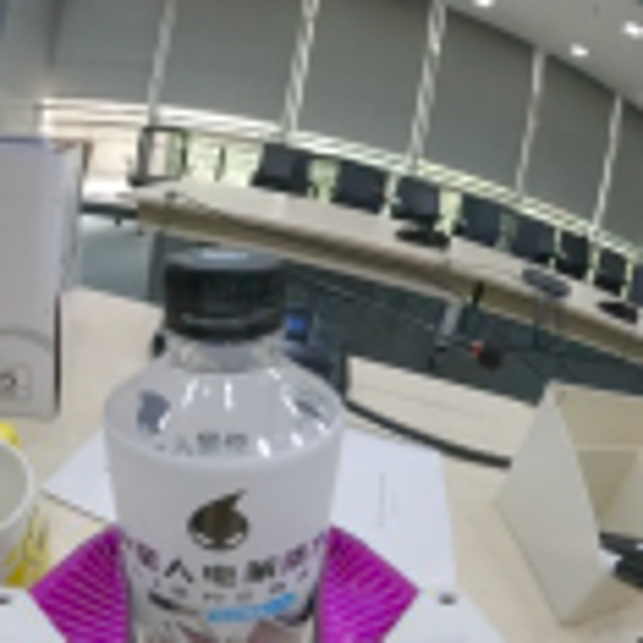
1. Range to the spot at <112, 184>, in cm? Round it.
455 centimeters
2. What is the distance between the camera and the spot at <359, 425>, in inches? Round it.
19 inches
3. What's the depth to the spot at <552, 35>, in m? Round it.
4.03 meters
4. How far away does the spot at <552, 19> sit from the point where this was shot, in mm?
3587 millimeters
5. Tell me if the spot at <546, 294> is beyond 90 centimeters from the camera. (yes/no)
yes
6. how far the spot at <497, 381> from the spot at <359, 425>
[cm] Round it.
263 centimeters
